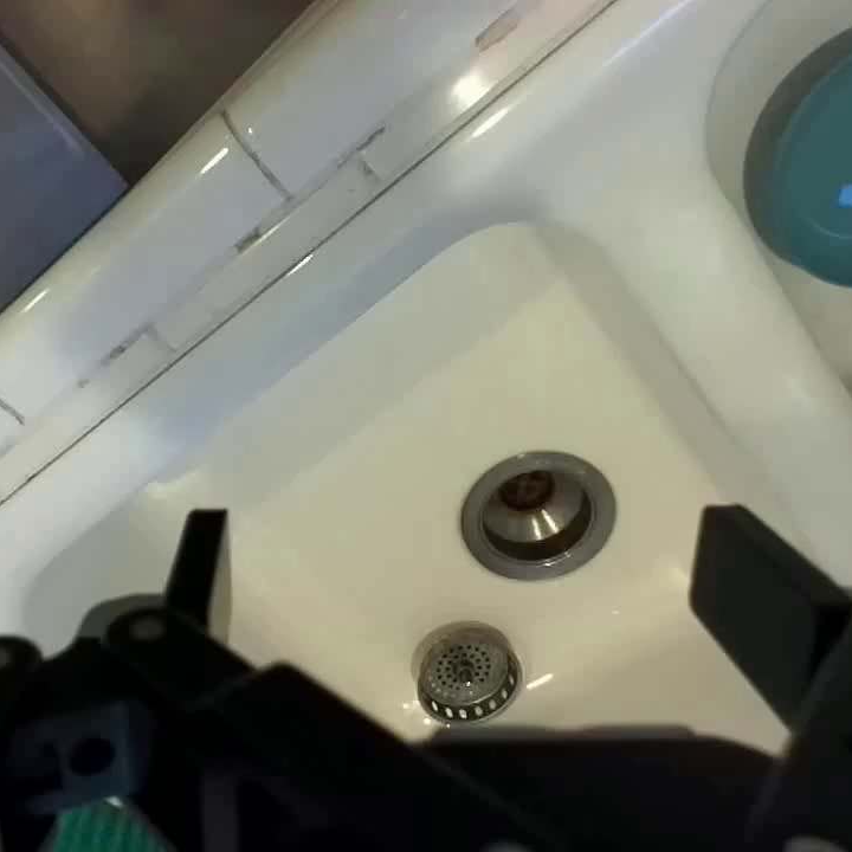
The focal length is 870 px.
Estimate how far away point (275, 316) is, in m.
0.357
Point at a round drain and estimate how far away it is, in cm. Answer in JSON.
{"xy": [539, 507], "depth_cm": 65.1}
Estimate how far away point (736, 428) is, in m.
0.423
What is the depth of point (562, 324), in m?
0.572
